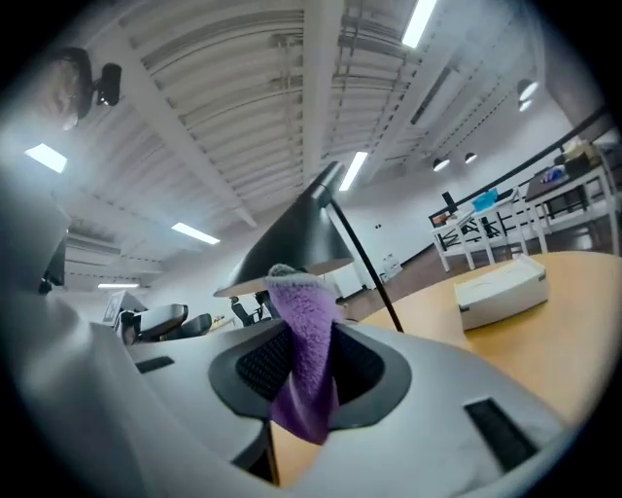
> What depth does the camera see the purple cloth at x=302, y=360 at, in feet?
0.3
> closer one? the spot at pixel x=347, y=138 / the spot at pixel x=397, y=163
spot at pixel x=347, y=138
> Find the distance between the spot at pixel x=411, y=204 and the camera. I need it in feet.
12.6
